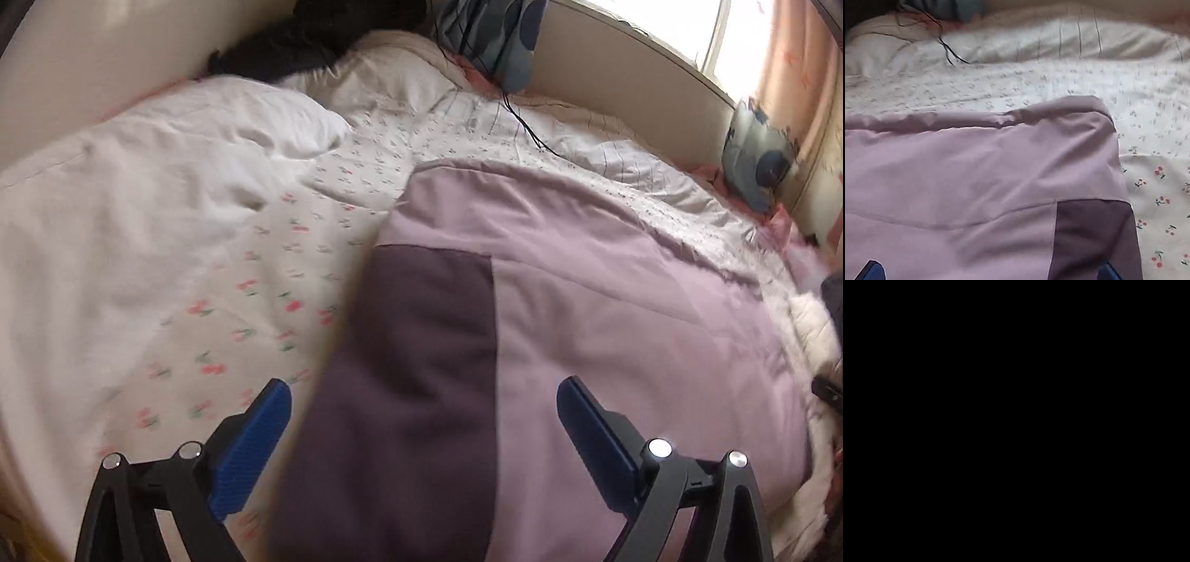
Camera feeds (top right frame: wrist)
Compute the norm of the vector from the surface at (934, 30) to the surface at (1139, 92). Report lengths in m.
0.672 m
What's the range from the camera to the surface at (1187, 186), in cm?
25.8 cm
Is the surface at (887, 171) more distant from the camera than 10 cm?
Yes
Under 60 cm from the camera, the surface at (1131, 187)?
Yes
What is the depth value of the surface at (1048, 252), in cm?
17.0 cm
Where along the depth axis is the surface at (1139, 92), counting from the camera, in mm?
455 mm
